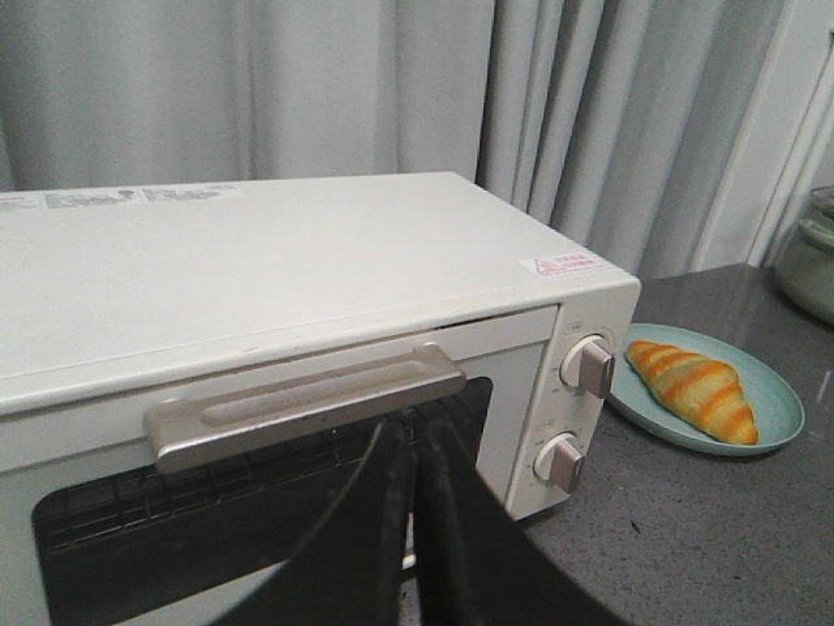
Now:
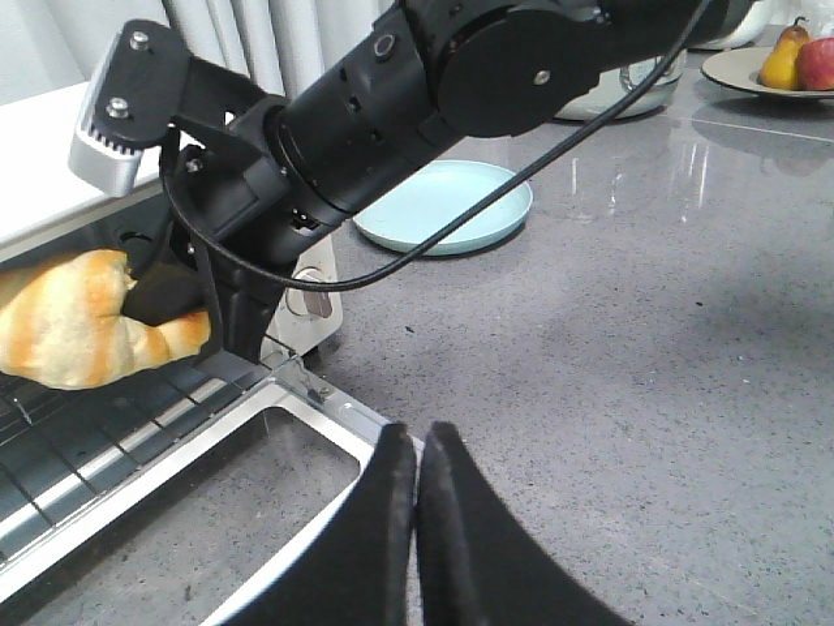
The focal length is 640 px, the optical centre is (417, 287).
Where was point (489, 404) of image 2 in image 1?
out of view
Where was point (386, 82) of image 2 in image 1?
moved
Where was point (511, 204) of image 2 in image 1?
[770, 412]
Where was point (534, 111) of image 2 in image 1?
moved
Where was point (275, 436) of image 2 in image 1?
hidden
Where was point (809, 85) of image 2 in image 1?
out of view
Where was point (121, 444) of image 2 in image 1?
hidden
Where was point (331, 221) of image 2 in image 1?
moved
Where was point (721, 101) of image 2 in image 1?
out of view
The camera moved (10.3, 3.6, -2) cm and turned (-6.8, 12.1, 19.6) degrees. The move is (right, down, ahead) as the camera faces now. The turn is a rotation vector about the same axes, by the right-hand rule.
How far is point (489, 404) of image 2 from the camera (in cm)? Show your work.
Match in image 1: out of view, so can't triangulate
Estimated depth ≈ 45.6 cm
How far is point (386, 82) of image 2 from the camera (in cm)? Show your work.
Match in image 1: it moved, so can't triangulate
Estimated depth ≈ 23.8 cm
